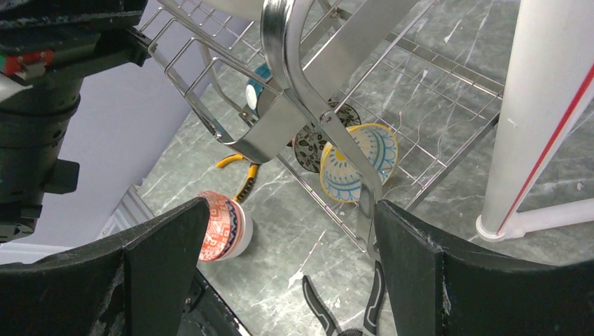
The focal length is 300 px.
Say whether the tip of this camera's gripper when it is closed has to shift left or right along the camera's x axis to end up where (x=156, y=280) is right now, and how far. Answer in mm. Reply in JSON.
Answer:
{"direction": "left", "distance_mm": 41}

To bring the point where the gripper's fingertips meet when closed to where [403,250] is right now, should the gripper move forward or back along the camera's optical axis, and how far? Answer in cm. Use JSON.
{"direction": "back", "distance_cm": 4.4}

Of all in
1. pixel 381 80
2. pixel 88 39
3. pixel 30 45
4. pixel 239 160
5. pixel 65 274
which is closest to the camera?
pixel 65 274

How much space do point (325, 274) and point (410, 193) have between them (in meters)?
0.186

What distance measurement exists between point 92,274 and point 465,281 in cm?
8.3

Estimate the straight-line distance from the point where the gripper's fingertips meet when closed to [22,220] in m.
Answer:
0.199

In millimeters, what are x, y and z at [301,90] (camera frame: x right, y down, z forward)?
(0, -36, 143)

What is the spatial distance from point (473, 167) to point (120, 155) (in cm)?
76.4

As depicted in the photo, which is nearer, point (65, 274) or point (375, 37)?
point (65, 274)

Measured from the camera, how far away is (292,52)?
0.414 feet

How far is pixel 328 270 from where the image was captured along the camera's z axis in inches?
19.24

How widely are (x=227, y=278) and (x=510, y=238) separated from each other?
46.4 cm

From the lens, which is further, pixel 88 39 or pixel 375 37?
pixel 375 37

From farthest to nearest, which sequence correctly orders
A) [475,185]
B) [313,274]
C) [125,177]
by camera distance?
[125,177]
[313,274]
[475,185]

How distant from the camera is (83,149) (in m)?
0.682

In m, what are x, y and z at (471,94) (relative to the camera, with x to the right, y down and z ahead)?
(0.268, -0.115, 0.480)

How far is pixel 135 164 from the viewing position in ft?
2.576

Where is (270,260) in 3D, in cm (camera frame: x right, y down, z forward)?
(-5.8, 16.7, 54.4)

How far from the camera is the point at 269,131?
6.53 inches

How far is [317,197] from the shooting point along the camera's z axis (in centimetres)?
53.9

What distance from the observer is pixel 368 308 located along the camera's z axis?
0.434 m

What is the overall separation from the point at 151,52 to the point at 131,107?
0.617m

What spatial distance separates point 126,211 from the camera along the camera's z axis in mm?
776

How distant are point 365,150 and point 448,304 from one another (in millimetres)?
371

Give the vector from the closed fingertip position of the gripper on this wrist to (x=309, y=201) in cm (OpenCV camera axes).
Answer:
(1.9, 4.4, 39.9)

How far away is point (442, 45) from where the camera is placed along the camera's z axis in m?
0.531

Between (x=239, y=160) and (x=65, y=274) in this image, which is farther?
(x=239, y=160)
